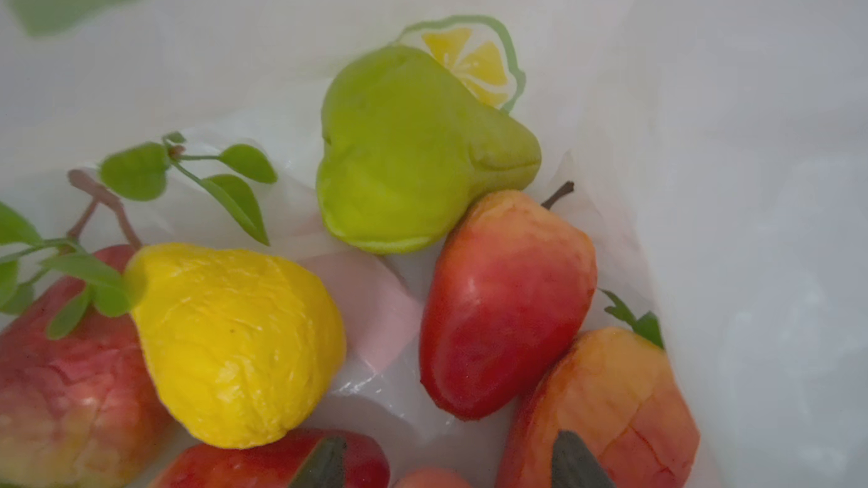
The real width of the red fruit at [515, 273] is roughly 47 mm.
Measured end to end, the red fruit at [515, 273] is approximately 67 mm.
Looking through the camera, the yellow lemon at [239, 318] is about 118 mm away.
